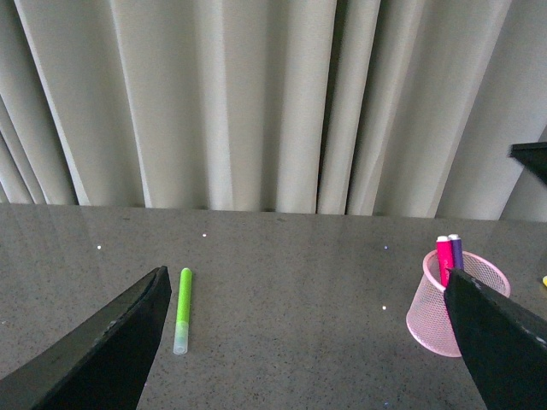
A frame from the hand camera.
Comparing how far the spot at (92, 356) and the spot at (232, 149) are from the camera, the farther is the spot at (232, 149).
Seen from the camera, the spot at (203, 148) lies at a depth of 0.626 m.
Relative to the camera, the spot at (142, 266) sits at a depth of 0.512 m.
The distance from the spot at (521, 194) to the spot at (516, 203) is 0.022 m.
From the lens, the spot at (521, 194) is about 0.665 m away.
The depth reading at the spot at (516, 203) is 0.676 m.
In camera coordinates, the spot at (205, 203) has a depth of 0.693 m.
